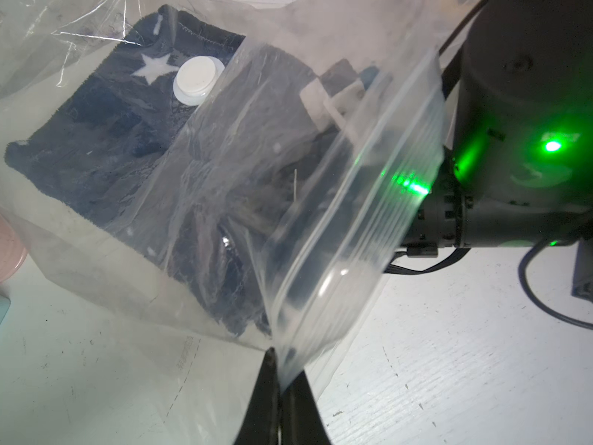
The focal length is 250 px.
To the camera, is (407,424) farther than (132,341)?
No

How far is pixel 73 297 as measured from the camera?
287 millimetres

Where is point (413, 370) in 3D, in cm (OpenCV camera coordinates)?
(11.3, 13.5, 25.0)

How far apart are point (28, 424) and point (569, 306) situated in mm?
570

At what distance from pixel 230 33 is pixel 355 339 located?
365 mm

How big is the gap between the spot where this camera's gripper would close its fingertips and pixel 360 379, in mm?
194

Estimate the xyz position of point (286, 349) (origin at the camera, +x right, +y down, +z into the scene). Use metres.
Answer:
(-0.004, 0.043, 0.089)

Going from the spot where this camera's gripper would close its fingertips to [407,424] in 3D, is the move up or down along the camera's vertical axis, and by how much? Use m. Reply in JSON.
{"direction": "down", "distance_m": 0.127}

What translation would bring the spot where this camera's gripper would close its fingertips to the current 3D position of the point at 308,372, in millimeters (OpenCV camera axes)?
(17, 93, 159)

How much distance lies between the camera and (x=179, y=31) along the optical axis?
0.314m

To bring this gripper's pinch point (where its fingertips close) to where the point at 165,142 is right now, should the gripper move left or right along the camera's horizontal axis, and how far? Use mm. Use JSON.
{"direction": "left", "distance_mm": 144}

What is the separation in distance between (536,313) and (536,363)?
0.139 ft

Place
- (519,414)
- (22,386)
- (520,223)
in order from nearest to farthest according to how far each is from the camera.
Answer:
(520,223), (519,414), (22,386)

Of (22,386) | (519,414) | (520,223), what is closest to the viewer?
(520,223)

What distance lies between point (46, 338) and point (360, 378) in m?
0.358

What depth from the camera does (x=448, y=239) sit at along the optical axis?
0.483 ft

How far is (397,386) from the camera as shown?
0.247 meters

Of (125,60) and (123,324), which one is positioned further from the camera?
(125,60)

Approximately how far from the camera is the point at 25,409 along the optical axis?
0.262 metres

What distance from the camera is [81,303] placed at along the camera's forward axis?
0.284 meters

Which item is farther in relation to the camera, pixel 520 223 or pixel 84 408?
pixel 84 408

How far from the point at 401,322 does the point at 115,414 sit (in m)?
0.312

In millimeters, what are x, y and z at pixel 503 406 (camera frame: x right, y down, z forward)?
(188, 158, 239)

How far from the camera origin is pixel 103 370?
0.265 metres

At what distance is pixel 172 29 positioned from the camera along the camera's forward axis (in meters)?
0.316

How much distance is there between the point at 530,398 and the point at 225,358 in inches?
11.38

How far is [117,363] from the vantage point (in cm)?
26.6
